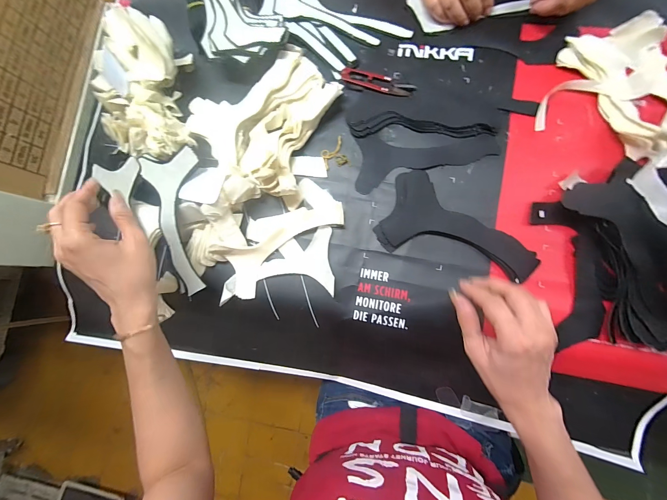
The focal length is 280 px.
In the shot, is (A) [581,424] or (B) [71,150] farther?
(B) [71,150]

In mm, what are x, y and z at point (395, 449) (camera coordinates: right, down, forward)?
(70, 226, 318)

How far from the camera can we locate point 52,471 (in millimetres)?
1230

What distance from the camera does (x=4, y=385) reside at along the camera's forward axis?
1.19 metres

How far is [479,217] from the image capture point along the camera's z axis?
0.36 m

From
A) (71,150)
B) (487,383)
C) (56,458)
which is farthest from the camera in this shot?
(56,458)

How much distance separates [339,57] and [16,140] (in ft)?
1.55

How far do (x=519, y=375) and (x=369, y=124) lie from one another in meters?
0.34

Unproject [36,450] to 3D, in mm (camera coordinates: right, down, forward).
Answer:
(-1280, 865, 1211)

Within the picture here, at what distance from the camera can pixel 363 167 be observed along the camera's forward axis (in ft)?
1.28

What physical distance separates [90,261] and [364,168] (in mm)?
326

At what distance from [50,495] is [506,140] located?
1.93m

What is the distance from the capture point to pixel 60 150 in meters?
0.45

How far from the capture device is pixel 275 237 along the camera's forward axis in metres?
0.39

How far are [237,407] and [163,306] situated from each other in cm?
92.1

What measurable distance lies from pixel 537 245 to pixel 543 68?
0.24 meters

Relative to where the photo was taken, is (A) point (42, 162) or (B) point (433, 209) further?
(A) point (42, 162)

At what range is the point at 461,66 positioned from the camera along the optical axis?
38.8 cm

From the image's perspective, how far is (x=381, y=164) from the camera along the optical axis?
38.7 centimetres

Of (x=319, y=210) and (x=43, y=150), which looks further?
(x=43, y=150)

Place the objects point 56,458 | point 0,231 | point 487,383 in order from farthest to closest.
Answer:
point 56,458 → point 0,231 → point 487,383

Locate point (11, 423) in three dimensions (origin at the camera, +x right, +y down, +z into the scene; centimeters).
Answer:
(-139.8, 75.6, 122.1)

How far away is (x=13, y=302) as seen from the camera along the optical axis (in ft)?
3.51
